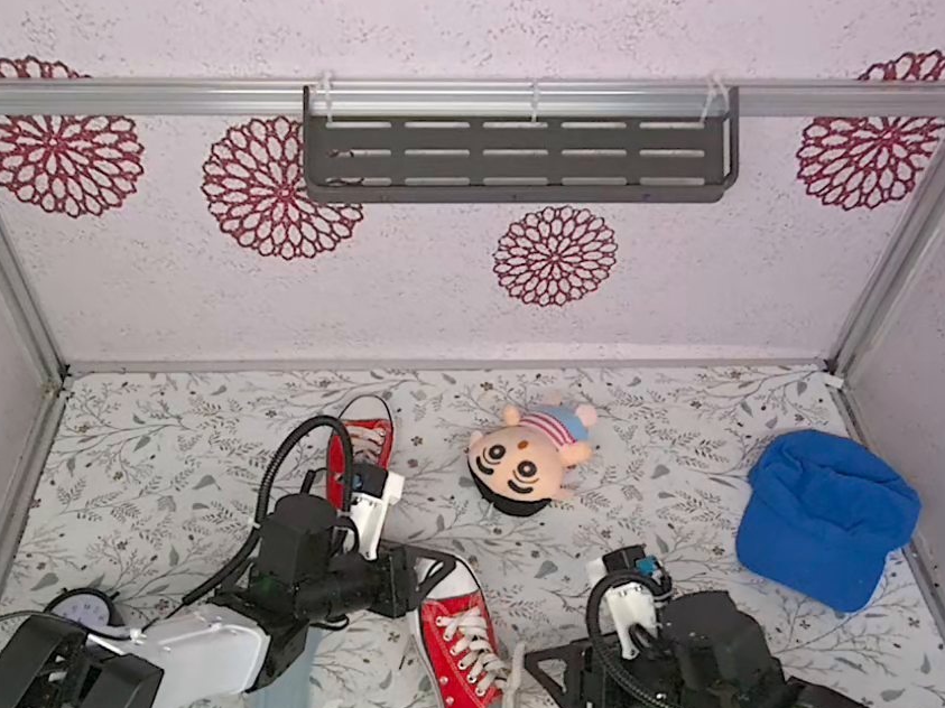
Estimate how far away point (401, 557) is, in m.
0.795
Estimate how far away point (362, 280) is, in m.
1.170
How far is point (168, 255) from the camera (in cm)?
112.9
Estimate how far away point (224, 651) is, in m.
0.623
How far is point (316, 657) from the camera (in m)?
0.949
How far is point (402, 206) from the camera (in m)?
1.094
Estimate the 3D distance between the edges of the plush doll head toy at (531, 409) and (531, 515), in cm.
14.8
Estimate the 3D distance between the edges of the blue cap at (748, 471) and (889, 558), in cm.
19.2
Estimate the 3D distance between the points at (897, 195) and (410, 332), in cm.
67.0
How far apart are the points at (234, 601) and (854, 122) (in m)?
0.902
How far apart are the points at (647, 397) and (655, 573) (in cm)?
54.0
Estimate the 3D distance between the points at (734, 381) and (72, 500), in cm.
94.4
